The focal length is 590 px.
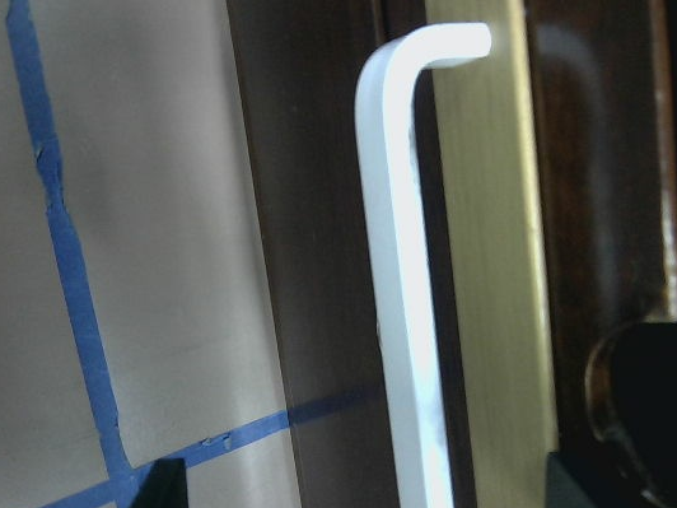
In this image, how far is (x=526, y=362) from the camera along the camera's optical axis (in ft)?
0.460

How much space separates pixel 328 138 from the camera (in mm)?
204

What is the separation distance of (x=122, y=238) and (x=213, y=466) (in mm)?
118

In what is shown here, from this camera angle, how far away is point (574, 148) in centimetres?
12.4

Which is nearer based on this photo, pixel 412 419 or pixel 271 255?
pixel 412 419

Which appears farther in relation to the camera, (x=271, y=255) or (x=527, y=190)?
(x=271, y=255)

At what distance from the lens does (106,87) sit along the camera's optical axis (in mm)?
241

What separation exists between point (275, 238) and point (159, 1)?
0.374 feet

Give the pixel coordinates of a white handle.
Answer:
(397, 307)

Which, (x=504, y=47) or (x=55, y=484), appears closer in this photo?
(x=504, y=47)

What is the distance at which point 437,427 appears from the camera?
5.47 inches

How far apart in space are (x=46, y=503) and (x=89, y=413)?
40 millimetres

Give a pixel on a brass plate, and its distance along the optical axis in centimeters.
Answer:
(491, 266), 14.3 centimeters

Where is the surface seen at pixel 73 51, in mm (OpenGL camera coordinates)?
(-107, 82, -233)

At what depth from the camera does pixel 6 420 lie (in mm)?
229

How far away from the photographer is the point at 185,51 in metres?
0.259

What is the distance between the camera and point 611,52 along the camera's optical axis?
116mm

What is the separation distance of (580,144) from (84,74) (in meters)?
0.197

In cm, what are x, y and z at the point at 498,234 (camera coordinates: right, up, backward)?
(3.7, 0.4, -14.0)
